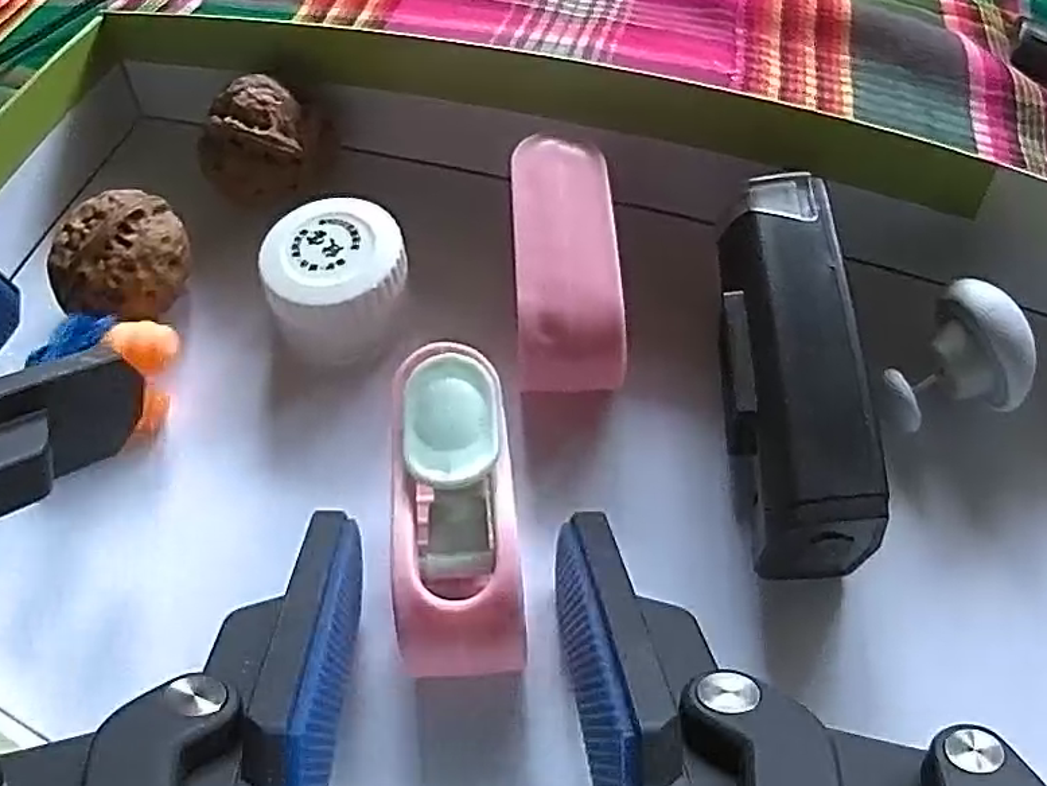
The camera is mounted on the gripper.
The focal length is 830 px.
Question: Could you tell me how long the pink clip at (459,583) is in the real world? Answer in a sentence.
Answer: A ruler laid along the pink clip at (459,583) would read about 2.0 inches.

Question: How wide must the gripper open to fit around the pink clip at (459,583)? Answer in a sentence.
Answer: The estimated width of the pink clip at (459,583) is 0.7 inches.

